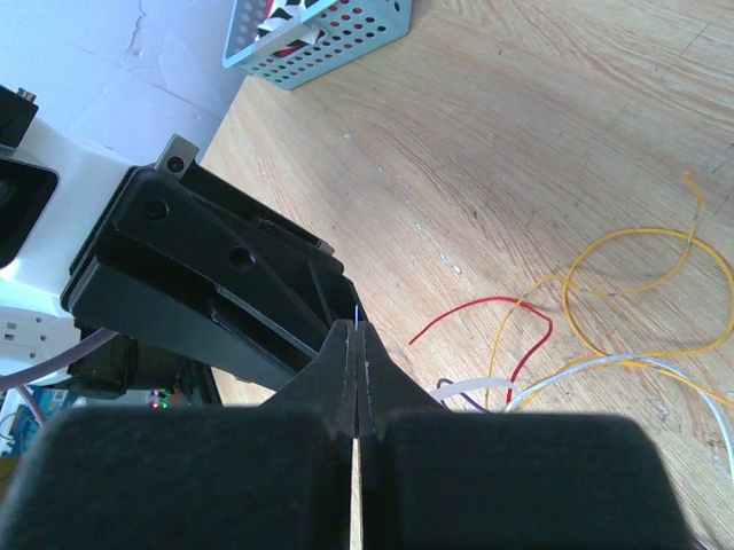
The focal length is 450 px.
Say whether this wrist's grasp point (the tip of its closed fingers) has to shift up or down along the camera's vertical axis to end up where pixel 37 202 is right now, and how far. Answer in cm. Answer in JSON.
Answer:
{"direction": "up", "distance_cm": 4.4}

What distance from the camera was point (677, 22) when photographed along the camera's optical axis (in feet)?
0.826

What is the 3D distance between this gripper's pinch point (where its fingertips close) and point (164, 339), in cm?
7.0

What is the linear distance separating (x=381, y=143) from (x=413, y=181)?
6.3 centimetres

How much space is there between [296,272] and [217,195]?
4.6 cm

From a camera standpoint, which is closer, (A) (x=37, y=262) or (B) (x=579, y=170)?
(A) (x=37, y=262)

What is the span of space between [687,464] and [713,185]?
0.137 metres

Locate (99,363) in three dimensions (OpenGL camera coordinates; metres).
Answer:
(-0.297, -0.095, -0.490)

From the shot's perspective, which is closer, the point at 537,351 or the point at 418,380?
the point at 537,351

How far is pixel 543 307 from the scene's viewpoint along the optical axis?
0.273 meters

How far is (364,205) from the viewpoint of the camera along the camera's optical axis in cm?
40.9

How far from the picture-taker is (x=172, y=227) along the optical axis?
0.154 m

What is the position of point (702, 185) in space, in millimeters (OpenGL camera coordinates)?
(170, 47, -227)

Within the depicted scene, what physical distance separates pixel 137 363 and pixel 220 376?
0.336 ft

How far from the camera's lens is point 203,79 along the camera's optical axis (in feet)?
2.238

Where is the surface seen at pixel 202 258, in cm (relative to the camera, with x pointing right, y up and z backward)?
(-5.8, 0.7, -15.7)

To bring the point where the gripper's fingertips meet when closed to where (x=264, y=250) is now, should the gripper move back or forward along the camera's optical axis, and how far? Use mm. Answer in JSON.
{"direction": "forward", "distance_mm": 33}

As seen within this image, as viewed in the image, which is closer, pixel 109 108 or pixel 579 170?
pixel 579 170

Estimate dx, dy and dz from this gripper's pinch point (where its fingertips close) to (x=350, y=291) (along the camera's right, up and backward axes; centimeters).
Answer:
(-0.3, 1.2, -5.9)

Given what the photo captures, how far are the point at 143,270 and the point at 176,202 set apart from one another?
0.028m

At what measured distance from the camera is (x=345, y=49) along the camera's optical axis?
446 mm

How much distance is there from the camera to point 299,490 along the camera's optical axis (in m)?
0.036

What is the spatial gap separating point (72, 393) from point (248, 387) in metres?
0.187

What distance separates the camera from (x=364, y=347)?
0.376 ft

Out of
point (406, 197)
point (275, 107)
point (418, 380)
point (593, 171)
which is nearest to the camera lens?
point (593, 171)

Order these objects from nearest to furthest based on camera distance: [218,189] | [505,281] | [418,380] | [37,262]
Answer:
[37,262]
[218,189]
[505,281]
[418,380]

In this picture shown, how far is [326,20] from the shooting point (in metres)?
0.400
